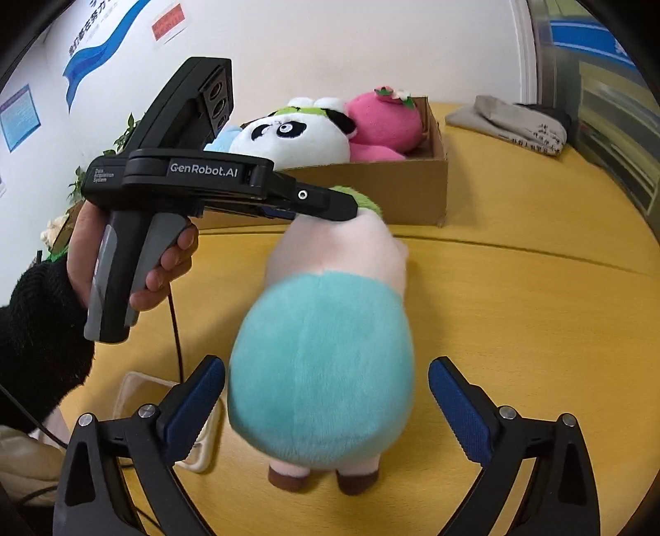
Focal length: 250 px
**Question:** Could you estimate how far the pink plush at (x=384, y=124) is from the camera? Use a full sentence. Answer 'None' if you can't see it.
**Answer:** The pink plush at (x=384, y=124) is at a depth of 313 millimetres.

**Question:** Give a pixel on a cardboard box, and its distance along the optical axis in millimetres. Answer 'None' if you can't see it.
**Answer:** (x=413, y=190), 232 millimetres

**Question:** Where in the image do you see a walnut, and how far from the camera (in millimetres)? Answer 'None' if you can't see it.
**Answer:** None

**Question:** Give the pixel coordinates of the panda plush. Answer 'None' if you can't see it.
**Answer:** (x=297, y=136)

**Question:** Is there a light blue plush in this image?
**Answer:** Yep.

